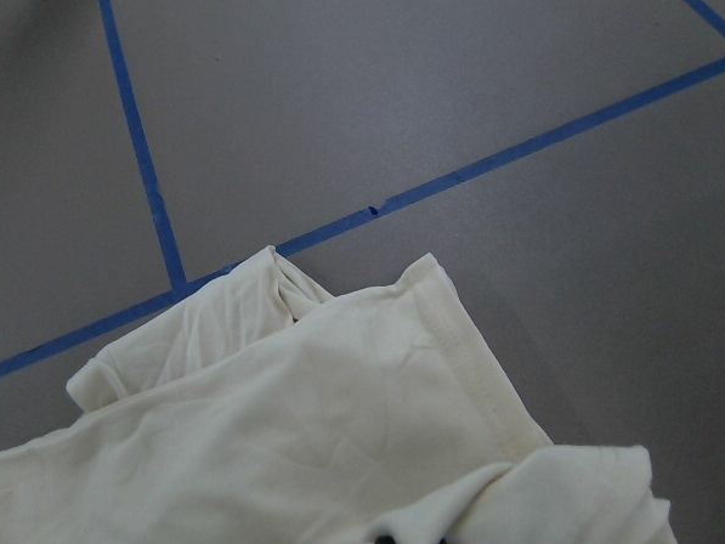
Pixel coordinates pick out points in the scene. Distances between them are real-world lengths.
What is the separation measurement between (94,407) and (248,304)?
0.319 ft

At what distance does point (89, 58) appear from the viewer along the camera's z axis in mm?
457

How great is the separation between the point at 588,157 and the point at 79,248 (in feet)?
1.080

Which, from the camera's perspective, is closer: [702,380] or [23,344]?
[702,380]

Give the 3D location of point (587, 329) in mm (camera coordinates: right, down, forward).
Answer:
(118, 30, 294)

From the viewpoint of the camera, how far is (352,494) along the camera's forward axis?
10.39 inches

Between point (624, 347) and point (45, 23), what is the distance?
1.725ft

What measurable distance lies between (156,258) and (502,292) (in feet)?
0.703

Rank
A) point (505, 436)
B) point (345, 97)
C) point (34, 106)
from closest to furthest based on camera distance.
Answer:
point (505, 436) → point (345, 97) → point (34, 106)

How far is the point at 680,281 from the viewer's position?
11.74 inches

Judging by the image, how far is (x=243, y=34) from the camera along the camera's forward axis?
1.451ft

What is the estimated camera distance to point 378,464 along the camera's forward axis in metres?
0.272

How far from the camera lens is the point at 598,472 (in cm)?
20.5

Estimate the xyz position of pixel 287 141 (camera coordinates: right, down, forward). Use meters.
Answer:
(-0.052, -0.090, 0.384)

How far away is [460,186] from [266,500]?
20.9cm

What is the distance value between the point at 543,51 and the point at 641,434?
10.17 inches

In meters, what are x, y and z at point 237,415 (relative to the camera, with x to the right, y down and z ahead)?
(-0.064, 0.074, 0.288)

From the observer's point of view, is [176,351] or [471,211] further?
[471,211]

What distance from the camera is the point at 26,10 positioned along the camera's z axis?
50.3 centimetres

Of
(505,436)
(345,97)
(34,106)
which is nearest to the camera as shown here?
(505,436)

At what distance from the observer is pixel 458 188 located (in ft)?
1.134

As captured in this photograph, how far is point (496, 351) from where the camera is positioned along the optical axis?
0.975ft
